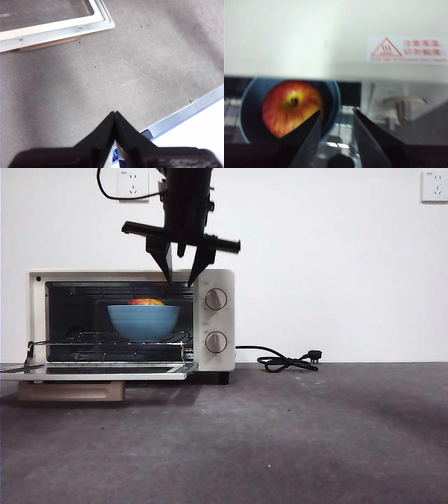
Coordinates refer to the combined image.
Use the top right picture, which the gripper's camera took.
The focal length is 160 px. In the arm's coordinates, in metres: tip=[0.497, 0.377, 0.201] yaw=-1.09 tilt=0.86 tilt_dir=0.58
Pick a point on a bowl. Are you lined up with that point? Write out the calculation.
Bowl: pixel (250, 112)
Spot straight below the gripper: (348, 138)
Error right in the picture ≈ -0.114 m
Error up in the picture ≈ 0.020 m
Picture right, in the arm's axes = (cos(yaw), sin(yaw)) = (cos(-1.09), sin(-1.09)) = (0.462, -0.887)
Picture up, in the arm's axes = (-sin(yaw), cos(yaw)) = (0.887, 0.462)
Move = error right * picture right + error up * picture up = -0.114 * (0.462, -0.887) + 0.020 * (0.887, 0.462) = (-0.035, 0.110) m
Goal = tip + move = (0.497, 0.377) + (-0.035, 0.110) = (0.462, 0.487) m
Distance to move = sqrt((-0.035)^2 + 0.110^2) = 0.115 m
Lined up (within 0.02 m)? 0.115 >= 0.02, so no
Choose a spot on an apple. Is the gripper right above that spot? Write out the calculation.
Apple: pixel (290, 106)
Spot straight below the gripper: (348, 138)
Error right in the picture ≈ -0.056 m
Error up in the picture ≈ 0.018 m
Picture right, in the arm's axes = (cos(yaw), sin(yaw)) = (cos(-1.09), sin(-1.09)) = (0.462, -0.887)
Picture up, in the arm's axes = (-sin(yaw), cos(yaw)) = (0.887, 0.462)
Move = error right * picture right + error up * picture up = -0.056 * (0.462, -0.887) + 0.018 * (0.887, 0.462) = (-0.010, 0.058) m
Goal = tip + move = (0.497, 0.377) + (-0.010, 0.058) = (0.487, 0.435) m
Distance to move = sqrt((-0.010)^2 + 0.058^2) = 0.059 m
Lined up (within 0.02 m)? 0.059 >= 0.02, so no
